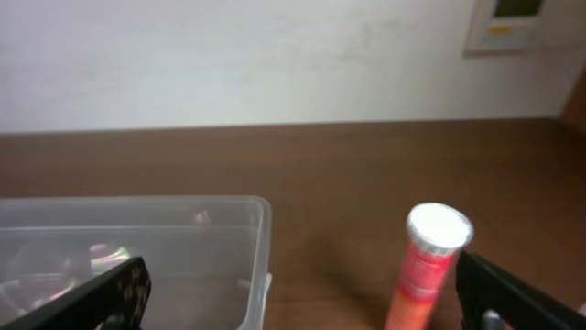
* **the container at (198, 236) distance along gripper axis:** 15.4 centimetres
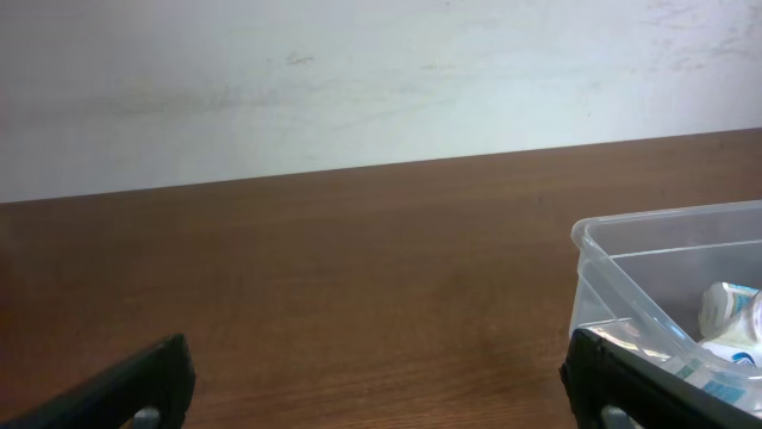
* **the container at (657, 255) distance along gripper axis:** 17.0 centimetres
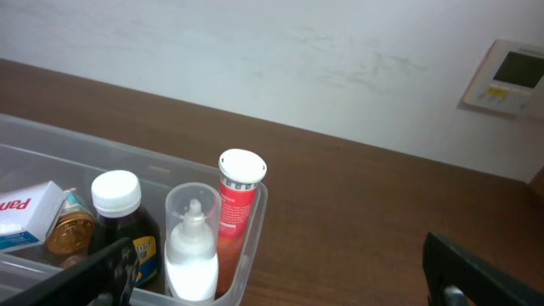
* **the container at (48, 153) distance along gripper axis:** 17.3 centimetres
